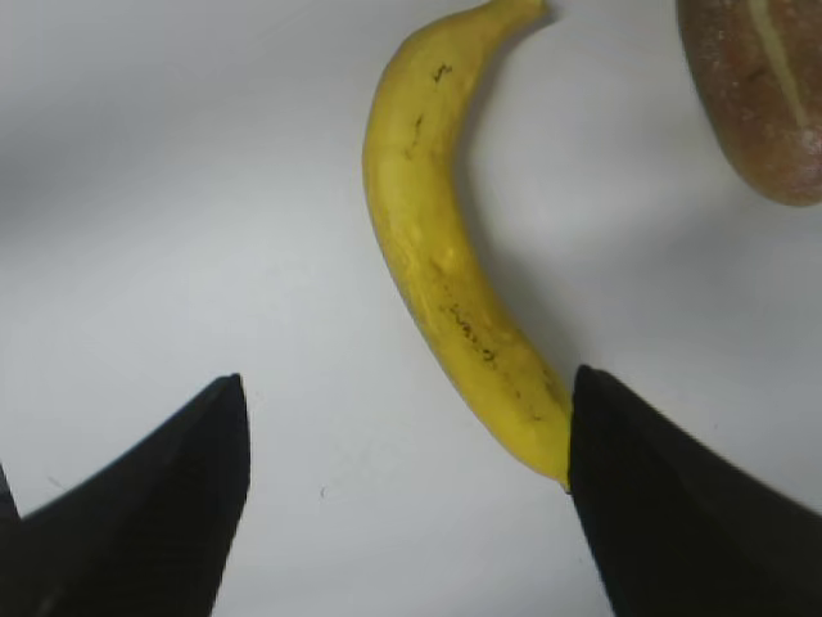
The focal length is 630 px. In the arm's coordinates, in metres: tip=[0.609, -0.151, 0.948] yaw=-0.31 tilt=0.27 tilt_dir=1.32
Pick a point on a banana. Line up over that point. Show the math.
Banana: at (443, 257)
Spot straight below the gripper: (407, 303)
Error right in the image ~ 0.013 m
Error up in the image ~ 0.017 m
Image right, in the arm's axes = (cos(yaw), sin(yaw)) = (cos(-0.31), sin(-0.31)) = (0.952, -0.305)
Image up, in the arm's axes = (-sin(yaw), cos(yaw)) = (0.305, 0.952)
Move = error right * image right + error up * image up = 0.013 * (0.952, -0.305) + 0.017 * (0.305, 0.952) = (0.018, 0.012) m
Target = tip + move = (0.609, -0.151) + (0.018, 0.012) = (0.627, -0.139) m
Distance to move = sqrt(0.018**2 + 0.012**2) = 0.022 m
Lined up already (within 0.02 m)? 0.022 >= 0.02, so no
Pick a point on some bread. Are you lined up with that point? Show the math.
Bread: at (758, 90)
Spot straight below the gripper: (407, 303)
Error right in the image ~ 0.117 m
Error up in the image ~ 0.074 m
Image right, in the arm's axes = (cos(yaw), sin(yaw)) = (cos(-0.31), sin(-0.31)) = (0.952, -0.305)
Image up, in the arm's axes = (-sin(yaw), cos(yaw)) = (0.305, 0.952)
Move = error right * image right + error up * image up = 0.117 * (0.952, -0.305) + 0.074 * (0.305, 0.952) = (0.134, 0.035) m
Target = tip + move = (0.609, -0.151) + (0.134, 0.035) = (0.743, -0.116) m
Distance to move = sqrt(0.134**2 + 0.035**2) = 0.138 m
Lined up (within 0.02 m)? 0.138 >= 0.02, so no
